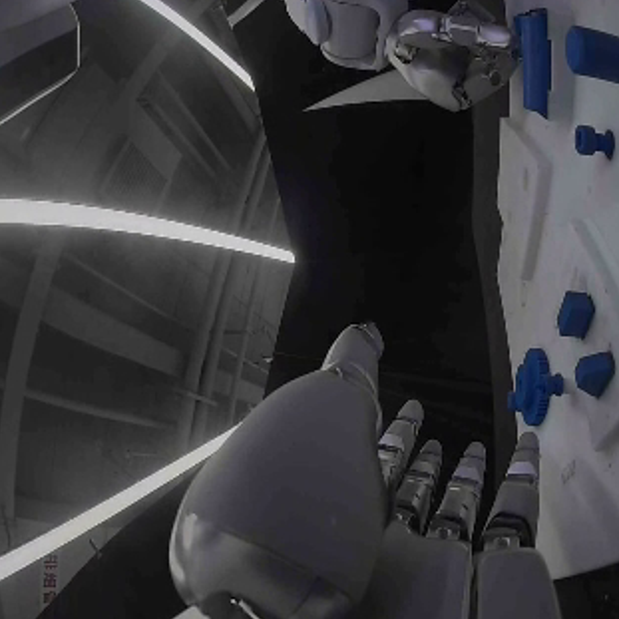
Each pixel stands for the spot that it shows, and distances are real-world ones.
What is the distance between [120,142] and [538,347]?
2975 millimetres

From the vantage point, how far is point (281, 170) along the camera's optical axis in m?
1.662

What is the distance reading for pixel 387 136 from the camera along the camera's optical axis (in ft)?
3.823

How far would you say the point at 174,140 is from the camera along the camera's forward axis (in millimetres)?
2520

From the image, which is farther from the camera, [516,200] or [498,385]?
[498,385]

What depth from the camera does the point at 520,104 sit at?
0.703ft

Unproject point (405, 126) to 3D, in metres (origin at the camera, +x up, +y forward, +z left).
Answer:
(0.682, 1.093, -0.420)

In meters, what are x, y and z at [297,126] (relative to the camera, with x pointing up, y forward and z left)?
(0.834, 1.418, 0.076)

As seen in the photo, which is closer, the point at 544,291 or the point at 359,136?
the point at 544,291

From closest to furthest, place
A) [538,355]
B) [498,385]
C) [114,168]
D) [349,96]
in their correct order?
[538,355], [498,385], [349,96], [114,168]

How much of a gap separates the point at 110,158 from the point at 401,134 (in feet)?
7.868

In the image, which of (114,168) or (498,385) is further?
(114,168)

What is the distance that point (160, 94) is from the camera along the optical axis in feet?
7.410

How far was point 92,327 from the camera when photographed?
1.618 m

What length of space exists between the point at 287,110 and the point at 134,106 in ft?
5.974

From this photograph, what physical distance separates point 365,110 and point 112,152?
2231 millimetres

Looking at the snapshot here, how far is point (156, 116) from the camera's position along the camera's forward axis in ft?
7.466

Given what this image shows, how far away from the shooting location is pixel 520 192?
0.215 meters

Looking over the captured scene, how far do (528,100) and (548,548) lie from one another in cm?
27.0

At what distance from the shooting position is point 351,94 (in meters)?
1.131

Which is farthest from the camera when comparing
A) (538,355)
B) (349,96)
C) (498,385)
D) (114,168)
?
(114,168)

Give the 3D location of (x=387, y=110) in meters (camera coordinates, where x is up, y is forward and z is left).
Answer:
(0.740, 1.093, -0.338)

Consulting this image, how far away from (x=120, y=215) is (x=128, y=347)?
3.066 ft
